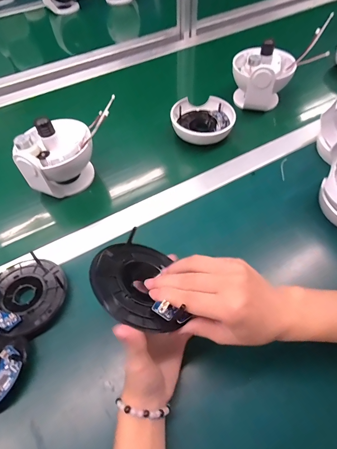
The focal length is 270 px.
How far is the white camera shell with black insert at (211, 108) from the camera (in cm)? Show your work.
Opposite edges: (170, 119), (236, 119)
True size ≈ 12.6 cm
Size in pixels = 236 - 170 = 66 px
Depth = focal length * true size / size in pixels = 270 * 12.6 / 66 = 51.5 cm
